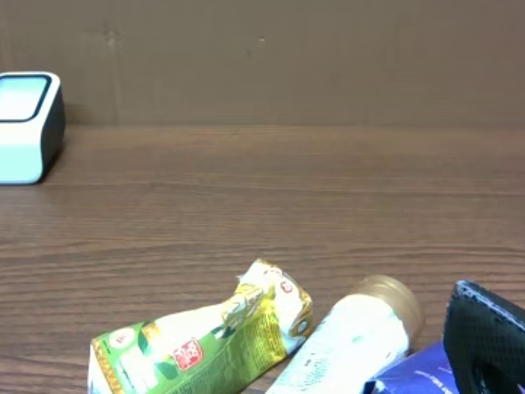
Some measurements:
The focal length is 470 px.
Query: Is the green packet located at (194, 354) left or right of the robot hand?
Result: left
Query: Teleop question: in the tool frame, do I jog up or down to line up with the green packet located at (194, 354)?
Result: down
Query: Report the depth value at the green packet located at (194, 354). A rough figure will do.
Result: 25cm
